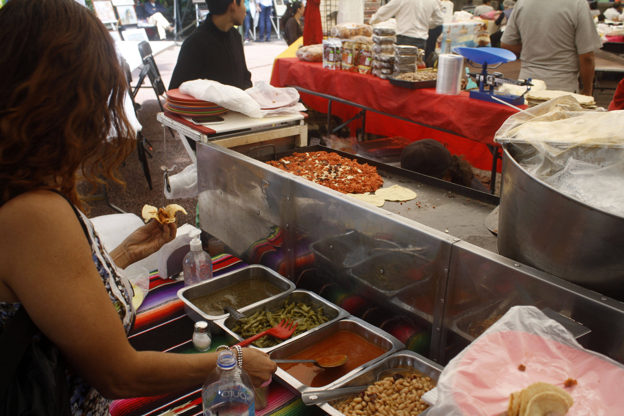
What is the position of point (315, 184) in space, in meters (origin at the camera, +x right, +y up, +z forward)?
(0.01, 0.09, 1.69)

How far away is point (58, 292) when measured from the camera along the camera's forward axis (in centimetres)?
73

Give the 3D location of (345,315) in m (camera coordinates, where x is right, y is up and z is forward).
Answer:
(0.12, -0.38, 1.55)

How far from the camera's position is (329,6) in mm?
6492

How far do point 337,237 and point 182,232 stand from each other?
839mm

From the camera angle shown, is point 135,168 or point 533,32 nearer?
point 533,32

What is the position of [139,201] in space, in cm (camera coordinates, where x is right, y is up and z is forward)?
(-172, 7, 438)

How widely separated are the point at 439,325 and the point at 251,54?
1232cm

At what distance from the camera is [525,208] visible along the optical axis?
3.49 feet

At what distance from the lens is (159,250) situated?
1848 millimetres

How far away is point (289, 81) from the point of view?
514 centimetres

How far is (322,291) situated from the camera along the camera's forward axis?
181 cm

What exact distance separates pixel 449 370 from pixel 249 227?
4.76ft

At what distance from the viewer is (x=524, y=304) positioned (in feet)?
3.60

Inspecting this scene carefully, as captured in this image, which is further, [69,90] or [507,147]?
[507,147]

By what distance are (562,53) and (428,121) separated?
1237 millimetres

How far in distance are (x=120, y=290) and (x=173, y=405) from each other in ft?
1.53

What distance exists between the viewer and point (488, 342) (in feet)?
2.61

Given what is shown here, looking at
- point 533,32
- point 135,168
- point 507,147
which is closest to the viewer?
point 507,147

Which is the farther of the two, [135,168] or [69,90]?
[135,168]

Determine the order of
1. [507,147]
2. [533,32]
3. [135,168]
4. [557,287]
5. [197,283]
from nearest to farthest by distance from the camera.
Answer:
[557,287]
[507,147]
[197,283]
[533,32]
[135,168]

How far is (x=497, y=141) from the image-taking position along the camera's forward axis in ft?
4.12

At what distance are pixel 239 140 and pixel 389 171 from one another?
2.60 feet
